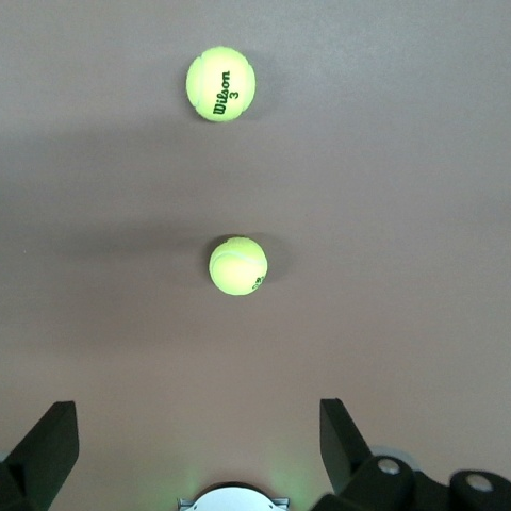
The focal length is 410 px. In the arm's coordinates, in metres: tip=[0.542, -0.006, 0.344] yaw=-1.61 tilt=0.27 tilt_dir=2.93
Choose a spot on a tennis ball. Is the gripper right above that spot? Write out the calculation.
Tennis ball: at (219, 80)
Where the gripper would land: (226, 198)
Error right in the picture ≈ -0.003 m
Error up in the picture ≈ 0.127 m
Picture right, in the arm's axes = (cos(yaw), sin(yaw)) = (cos(-1.61), sin(-1.61)) = (-0.039, -0.999)
Picture up, in the arm's axes = (-sin(yaw), cos(yaw)) = (0.999, -0.039)
Move = error right × picture right + error up × picture up = -0.003 × (-0.039, -0.999) + 0.127 × (0.999, -0.039) = (0.127, -0.002) m
Goal = tip + move = (0.542, -0.006) + (0.127, -0.002) = (0.669, -0.008) m
Distance to move = √(0.127² + (-0.002)²) = 0.127 m
Lined up (within 0.02 m)? 0.127 ≥ 0.02, so no
